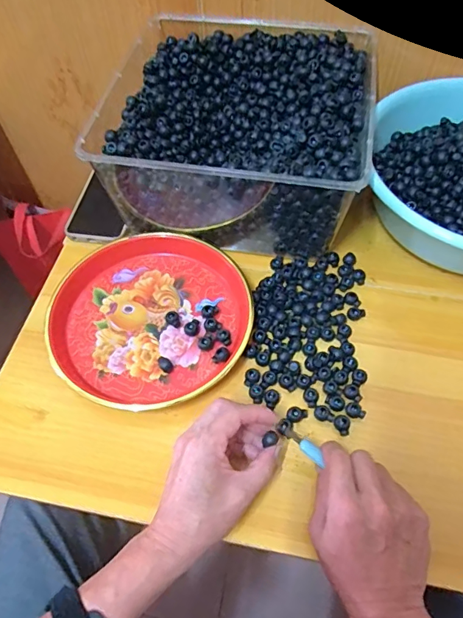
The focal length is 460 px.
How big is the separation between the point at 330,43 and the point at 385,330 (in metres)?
0.344

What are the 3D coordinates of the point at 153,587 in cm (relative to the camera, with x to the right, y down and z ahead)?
(-5.7, 20.4, 33.7)

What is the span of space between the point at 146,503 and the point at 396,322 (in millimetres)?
316

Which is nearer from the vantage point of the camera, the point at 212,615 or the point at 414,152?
the point at 414,152

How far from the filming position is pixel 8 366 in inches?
19.15

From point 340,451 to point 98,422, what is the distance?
235 mm

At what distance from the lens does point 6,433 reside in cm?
44.7

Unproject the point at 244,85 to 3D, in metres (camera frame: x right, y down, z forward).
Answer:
(0.016, -0.275, 0.563)

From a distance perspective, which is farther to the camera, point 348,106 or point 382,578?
point 348,106

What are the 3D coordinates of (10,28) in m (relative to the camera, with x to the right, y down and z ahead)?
(-0.302, -0.384, 0.627)

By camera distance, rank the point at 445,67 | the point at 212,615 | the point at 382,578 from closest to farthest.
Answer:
the point at 382,578 → the point at 445,67 → the point at 212,615

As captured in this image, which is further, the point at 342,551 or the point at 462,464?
the point at 462,464

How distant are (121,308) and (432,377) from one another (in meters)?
0.342

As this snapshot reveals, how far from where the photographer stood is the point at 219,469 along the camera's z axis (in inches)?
14.35

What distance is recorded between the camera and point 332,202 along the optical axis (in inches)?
17.79

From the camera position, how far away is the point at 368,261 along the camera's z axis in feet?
1.774

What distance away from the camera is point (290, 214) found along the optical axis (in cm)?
48.1

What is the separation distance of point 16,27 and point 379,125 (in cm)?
50.3

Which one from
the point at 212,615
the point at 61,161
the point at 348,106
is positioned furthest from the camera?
the point at 61,161

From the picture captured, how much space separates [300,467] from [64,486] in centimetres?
22.1

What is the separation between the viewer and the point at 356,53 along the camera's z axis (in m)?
0.539

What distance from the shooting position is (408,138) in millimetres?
577

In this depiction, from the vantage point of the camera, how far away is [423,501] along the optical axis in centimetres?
41.6
